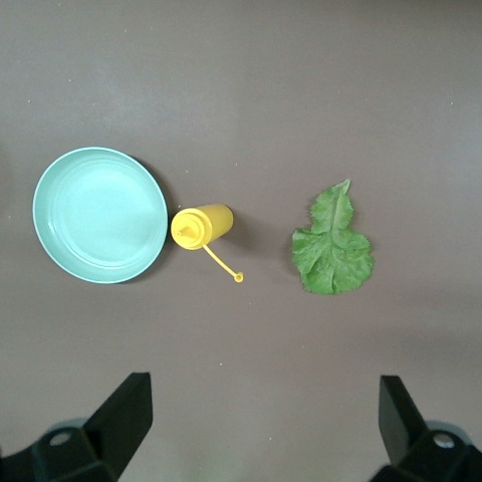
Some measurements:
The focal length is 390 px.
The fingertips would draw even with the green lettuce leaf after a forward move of 16.2 inches.
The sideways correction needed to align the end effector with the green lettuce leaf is 2.8 inches right.
